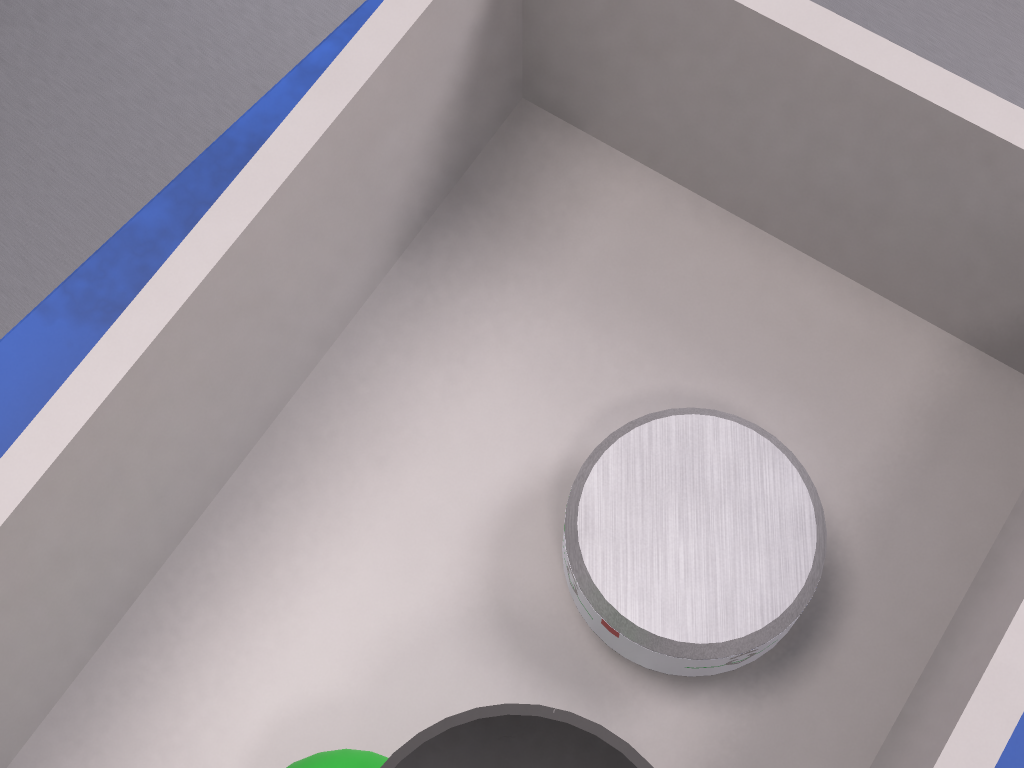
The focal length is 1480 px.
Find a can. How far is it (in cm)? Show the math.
Pixel: (692, 541)
Edge pixels: (681, 675), (708, 409)
Span in the image = √((708 − 681)² + (675 − 409)²) = 267 px
Physical span ≈ 8.8 cm
Distance from the camera = focal length × physical span ÷ span in the image = 1480 × 8.8 ÷ 267 = 48.8 cm
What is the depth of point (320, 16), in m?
1.643
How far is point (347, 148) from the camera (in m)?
0.459
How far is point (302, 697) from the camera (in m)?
0.490
